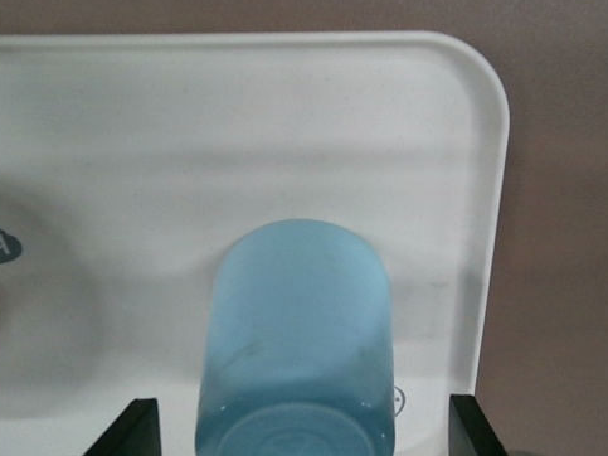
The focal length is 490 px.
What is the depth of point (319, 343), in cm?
13.7
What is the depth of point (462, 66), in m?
0.174
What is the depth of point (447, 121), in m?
0.182
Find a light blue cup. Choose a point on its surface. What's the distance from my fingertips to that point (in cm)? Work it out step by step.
Where the fingertips would meet: pixel (306, 405), depth ≈ 16.4 cm
Light blue cup: pixel (292, 359), depth ≈ 12.9 cm
Forward = object depth - fingertip depth = 12.9 - 16.4 = -3.5 cm
Right of the fingertips ≈ -0.2 cm
Down from the fingertips ≈ -2.6 cm
Distance = sqrt(forward^2 + right^2 + down^2) = sqrt((-3.5)^2 + (-0.2)^2 + (-2.6)^2) = 4.4 cm
